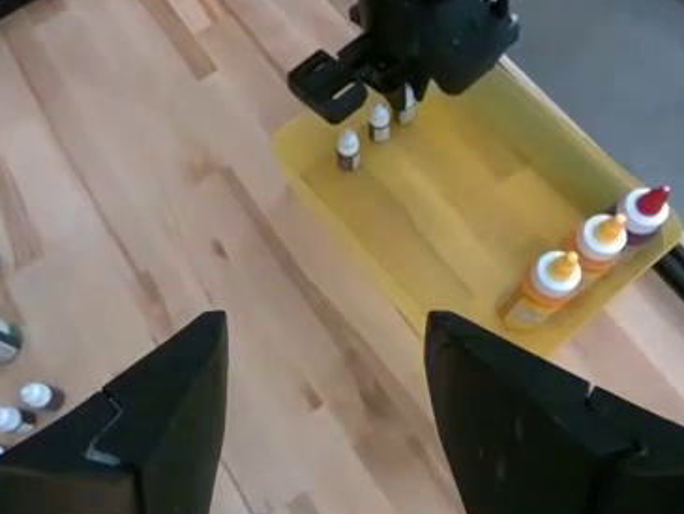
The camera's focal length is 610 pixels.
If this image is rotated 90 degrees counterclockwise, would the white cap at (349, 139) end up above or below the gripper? Above
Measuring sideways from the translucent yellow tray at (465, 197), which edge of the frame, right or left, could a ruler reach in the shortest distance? Right
